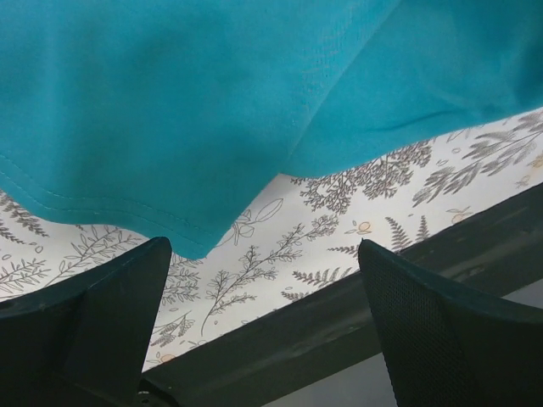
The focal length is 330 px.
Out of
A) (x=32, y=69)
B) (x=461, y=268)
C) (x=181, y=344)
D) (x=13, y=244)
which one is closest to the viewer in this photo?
(x=32, y=69)

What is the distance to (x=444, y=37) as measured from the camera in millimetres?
158

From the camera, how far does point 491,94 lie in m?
0.179

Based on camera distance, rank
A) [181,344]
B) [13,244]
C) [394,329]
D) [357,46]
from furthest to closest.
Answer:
[181,344]
[13,244]
[357,46]
[394,329]

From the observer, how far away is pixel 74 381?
0.077 metres

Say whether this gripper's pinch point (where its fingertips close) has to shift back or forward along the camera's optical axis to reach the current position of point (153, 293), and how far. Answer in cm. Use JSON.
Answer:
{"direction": "back", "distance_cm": 2.1}

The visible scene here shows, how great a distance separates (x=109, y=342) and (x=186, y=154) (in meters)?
0.091

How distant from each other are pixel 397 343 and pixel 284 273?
12.6 cm

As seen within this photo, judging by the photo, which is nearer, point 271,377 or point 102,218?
point 102,218

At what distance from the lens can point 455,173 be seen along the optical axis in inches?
8.30

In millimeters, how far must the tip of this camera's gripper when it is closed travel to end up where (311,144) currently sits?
61

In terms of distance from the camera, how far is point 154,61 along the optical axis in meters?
0.134

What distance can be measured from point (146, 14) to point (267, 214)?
0.377 feet

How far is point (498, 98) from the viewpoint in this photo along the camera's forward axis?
0.181 meters

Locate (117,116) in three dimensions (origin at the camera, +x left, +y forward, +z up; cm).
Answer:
(6.4, 14.5, 3.9)

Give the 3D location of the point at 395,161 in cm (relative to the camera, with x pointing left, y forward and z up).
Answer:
(-7.7, 19.5, 2.7)

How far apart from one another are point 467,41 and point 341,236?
126mm

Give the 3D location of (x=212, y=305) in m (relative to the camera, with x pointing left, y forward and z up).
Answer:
(0.036, 0.228, -0.068)

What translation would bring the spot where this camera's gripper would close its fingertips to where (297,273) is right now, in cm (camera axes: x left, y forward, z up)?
(-2.4, 8.0, -2.8)

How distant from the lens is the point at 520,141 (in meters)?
0.208

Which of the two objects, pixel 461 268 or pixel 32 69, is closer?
pixel 32 69

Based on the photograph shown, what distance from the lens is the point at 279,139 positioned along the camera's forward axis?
0.532 ft

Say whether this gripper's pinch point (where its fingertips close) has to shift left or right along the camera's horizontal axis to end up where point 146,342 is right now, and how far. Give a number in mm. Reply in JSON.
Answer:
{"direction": "left", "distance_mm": 43}

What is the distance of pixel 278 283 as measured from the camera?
0.230 meters

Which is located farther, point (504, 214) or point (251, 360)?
point (251, 360)

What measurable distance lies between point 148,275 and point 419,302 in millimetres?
92

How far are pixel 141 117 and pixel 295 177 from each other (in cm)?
8.6
